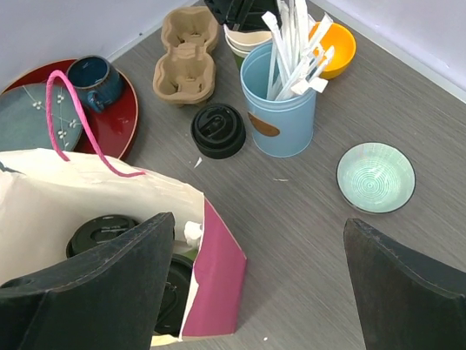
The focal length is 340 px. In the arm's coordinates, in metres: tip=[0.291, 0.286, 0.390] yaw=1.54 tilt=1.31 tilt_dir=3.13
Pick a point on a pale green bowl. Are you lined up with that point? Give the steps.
Pale green bowl: pixel (376, 175)
Going straight down, the gripper lands at: (281, 306)
Gap right in the image ≈ 0.150 m
Gap up in the image ≈ 0.186 m
Image right, in the arm's axes = (cos(yaw), sin(yaw)) = (cos(1.54), sin(1.54)) = (0.031, 1.000)
Image up, in the arm's axes = (-sin(yaw), cos(yaw)) = (-1.000, 0.031)
Move = gap right × image right + gap up × image up = 0.150 × (0.031, 1.000) + 0.186 × (-1.000, 0.031) = (-0.181, 0.156) m
Goal = tip + move = (0.291, 0.286) + (-0.181, 0.156) = (0.110, 0.442) m
Distance to move = √((-0.181)² + 0.156²) = 0.239 m
Lined up (within 0.02 m)? 0.239 ≥ 0.02, so no
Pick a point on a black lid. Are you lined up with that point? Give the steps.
Black lid: pixel (219, 134)
Going straight down, the gripper lands at: (281, 306)
Gap right in the image ≈ -0.094 m
Gap up in the image ≈ 0.260 m
Image right, in the arm's axes = (cos(yaw), sin(yaw)) = (cos(1.54), sin(1.54)) = (0.031, 1.000)
Image up, in the arm's axes = (-sin(yaw), cos(yaw)) = (-1.000, 0.031)
Move = gap right × image right + gap up × image up = -0.094 × (0.031, 1.000) + 0.260 × (-1.000, 0.031) = (-0.263, -0.086) m
Goal = tip + move = (0.291, 0.286) + (-0.263, -0.086) = (0.028, 0.200) m
Distance to move = √((-0.263)² + (-0.086)²) = 0.277 m
Lined up (within 0.02 m)? 0.277 ≥ 0.02, so no
